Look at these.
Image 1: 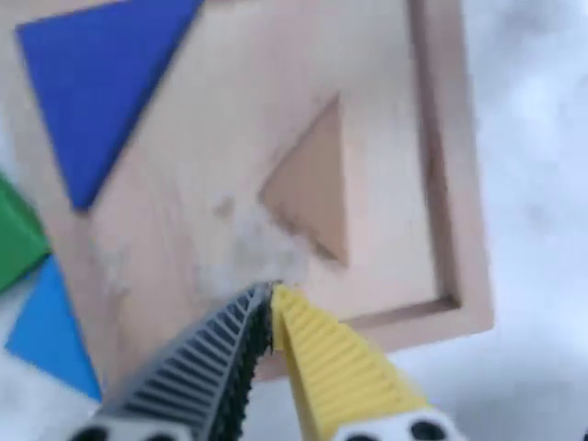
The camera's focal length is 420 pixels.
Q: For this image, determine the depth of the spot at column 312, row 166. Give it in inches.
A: About 4.8 inches
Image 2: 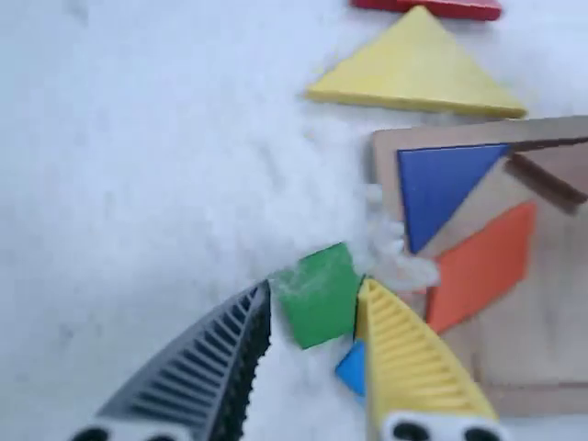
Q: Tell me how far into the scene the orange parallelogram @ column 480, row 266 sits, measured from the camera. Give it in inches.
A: About 6.8 inches
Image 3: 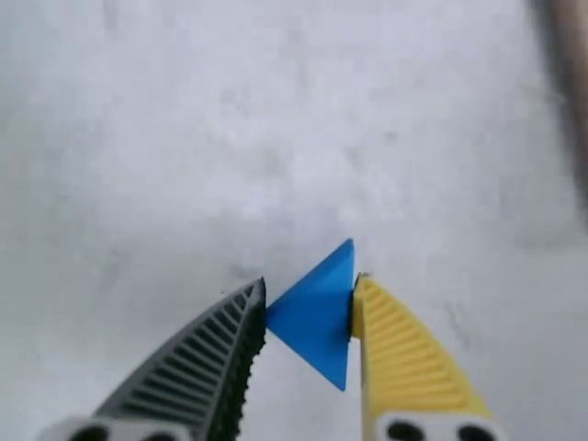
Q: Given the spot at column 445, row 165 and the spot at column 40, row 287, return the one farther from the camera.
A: The spot at column 40, row 287
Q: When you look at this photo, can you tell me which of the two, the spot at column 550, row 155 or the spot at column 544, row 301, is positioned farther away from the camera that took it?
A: The spot at column 544, row 301
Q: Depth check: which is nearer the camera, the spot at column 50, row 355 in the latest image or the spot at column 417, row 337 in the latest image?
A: The spot at column 417, row 337 in the latest image
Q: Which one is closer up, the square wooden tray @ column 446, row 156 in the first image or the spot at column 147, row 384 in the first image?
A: The spot at column 147, row 384 in the first image
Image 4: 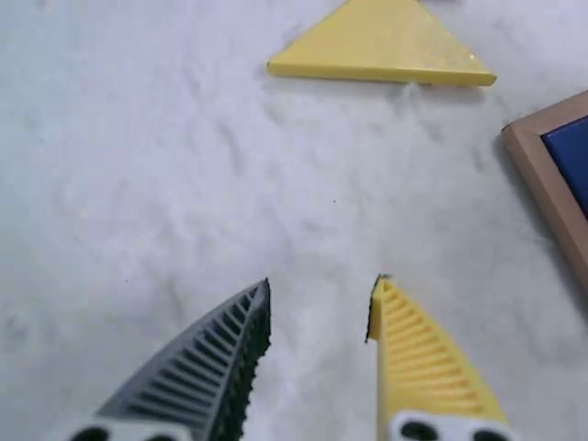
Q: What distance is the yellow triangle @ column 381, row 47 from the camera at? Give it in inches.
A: About 6.2 inches
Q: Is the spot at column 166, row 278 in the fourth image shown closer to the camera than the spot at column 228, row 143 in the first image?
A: No
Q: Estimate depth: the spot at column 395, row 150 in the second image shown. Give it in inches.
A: About 7.0 inches
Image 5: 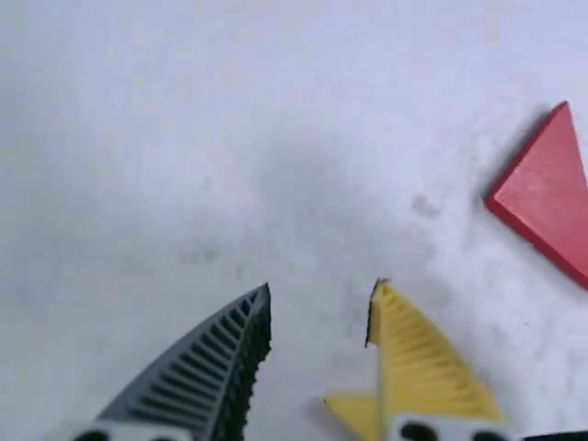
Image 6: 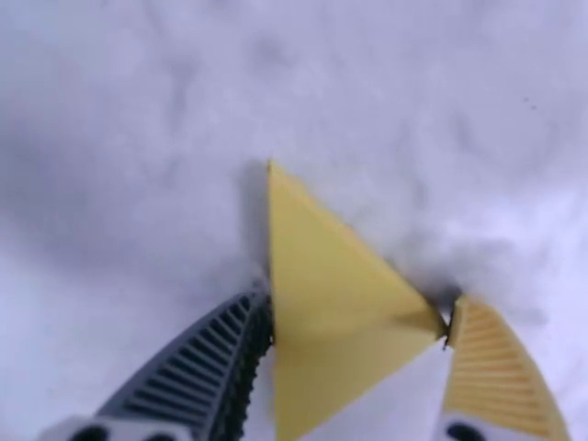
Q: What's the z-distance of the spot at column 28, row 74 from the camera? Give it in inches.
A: About 3.6 inches
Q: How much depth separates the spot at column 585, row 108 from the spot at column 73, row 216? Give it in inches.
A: About 1.0 inches
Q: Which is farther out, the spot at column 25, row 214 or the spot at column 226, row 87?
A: The spot at column 25, row 214
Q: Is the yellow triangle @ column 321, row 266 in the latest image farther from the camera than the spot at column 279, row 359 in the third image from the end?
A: No
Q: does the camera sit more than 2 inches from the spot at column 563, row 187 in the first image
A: Yes
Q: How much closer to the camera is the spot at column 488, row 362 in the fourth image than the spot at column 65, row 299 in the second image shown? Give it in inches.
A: 1.2 inches
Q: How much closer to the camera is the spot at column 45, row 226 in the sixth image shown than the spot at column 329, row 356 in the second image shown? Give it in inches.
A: 2.4 inches
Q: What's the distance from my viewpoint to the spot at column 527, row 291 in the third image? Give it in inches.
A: About 5.5 inches
